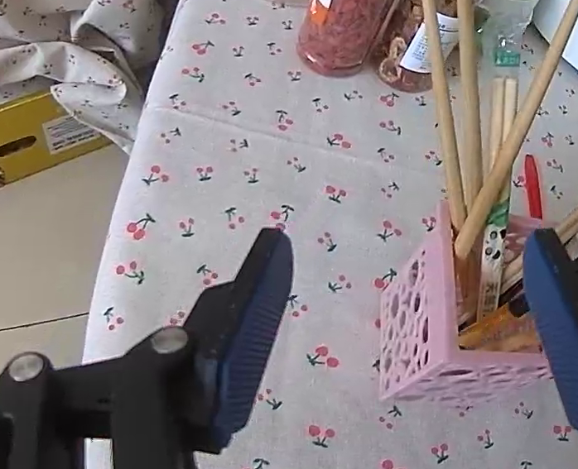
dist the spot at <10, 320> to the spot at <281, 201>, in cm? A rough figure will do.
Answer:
42 cm
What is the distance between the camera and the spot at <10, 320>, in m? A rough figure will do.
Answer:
0.54 m
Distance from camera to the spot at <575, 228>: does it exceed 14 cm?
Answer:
yep
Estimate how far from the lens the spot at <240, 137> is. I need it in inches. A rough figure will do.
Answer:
13 in
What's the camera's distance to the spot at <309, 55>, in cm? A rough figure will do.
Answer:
37 cm
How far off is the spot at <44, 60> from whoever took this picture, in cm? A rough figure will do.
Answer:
50 cm
